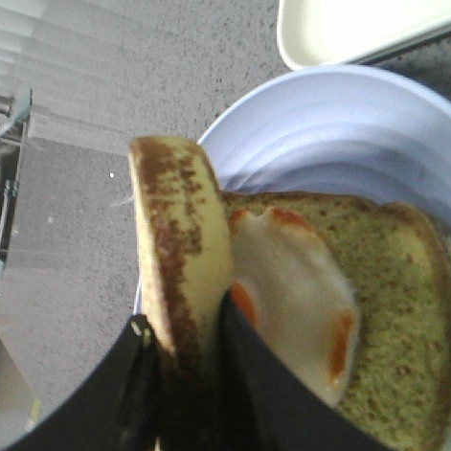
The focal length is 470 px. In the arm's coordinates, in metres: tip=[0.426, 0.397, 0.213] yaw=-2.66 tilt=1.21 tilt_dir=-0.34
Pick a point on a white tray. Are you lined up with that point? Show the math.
White tray: at (318, 31)
Going straight down, the gripper lands at: (356, 358)
Offset right in the picture ≈ -0.012 m
Offset up in the picture ≈ 0.147 m
Picture right, in the arm's axes = (cos(yaw), sin(yaw)) = (cos(-2.66), sin(-2.66)) = (-0.886, -0.463)
Picture up, in the arm's axes = (-sin(yaw), cos(yaw)) = (0.463, -0.886)
Move = offset right · picture right + offset up · picture up = -0.012 · (-0.886, -0.463) + 0.147 · (0.463, -0.886) = (0.079, -0.125) m
Target = tip + move = (0.426, 0.397) + (0.079, -0.125) = (0.505, 0.272) m
Distance to move = √(0.079² + (-0.125)²) = 0.148 m
Lined up (within 0.02 m)? 0.148 ≥ 0.02, so no
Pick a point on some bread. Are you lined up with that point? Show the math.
Bread: at (388, 248)
Going straight down, the gripper lands at: (356, 358)
Offset right in the picture ≈ 0.013 m
Offset up in the picture ≈ 0.032 m
Picture right, in the arm's axes = (cos(yaw), sin(yaw)) = (cos(-2.66), sin(-2.66)) = (-0.886, -0.463)
Picture up, in the arm's axes = (-sin(yaw), cos(yaw)) = (0.463, -0.886)
Move = offset right · picture right + offset up · picture up = 0.013 · (-0.886, -0.463) + 0.032 · (0.463, -0.886) = (0.003, -0.034) m
Target = tip + move = (0.426, 0.397) + (0.003, -0.034) = (0.429, 0.363) m
Distance to move = √(0.003² + (-0.034)²) = 0.034 m
Lined up (within 0.02 m)? 0.034 ≥ 0.02, so no
